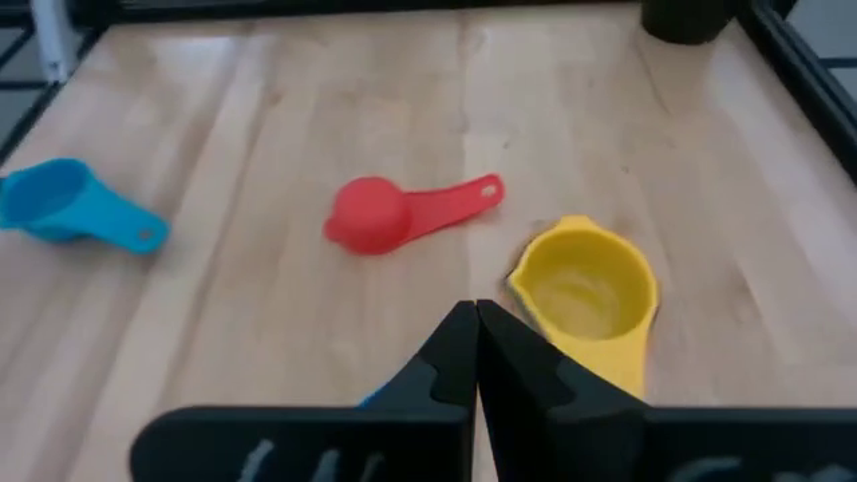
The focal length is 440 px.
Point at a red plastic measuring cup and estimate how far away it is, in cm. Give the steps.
Location: (382, 216)
Opposite edges: (331, 216), (478, 213)
Span in pixels = √((478 − 331)² + (216 − 213)²) = 147 px
Physical span ≈ 10.9 cm
Depth = focal length × physical span / span in pixels = 440 × 10.9 / 147 = 32.6 cm
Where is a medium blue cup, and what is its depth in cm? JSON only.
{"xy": [58, 202], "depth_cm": 33.4}
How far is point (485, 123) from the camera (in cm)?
39.2
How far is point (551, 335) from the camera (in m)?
0.210
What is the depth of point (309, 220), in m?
0.340
